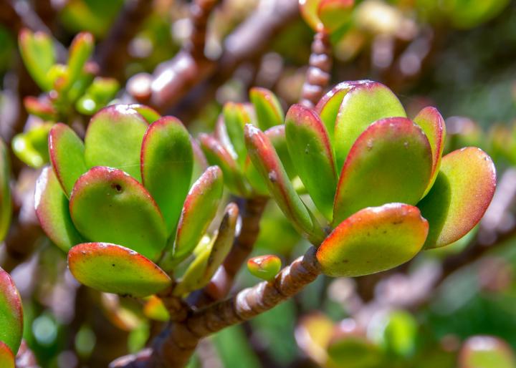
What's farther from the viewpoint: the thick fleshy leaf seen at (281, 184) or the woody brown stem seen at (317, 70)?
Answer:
the woody brown stem
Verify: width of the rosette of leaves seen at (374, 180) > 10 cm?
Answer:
nope
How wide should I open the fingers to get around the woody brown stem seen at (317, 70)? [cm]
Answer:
0.9 cm
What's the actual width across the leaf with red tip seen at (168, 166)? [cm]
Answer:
1.6 cm
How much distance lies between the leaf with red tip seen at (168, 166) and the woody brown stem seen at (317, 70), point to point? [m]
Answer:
0.100 m
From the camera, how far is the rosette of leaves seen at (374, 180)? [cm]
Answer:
26.3 cm
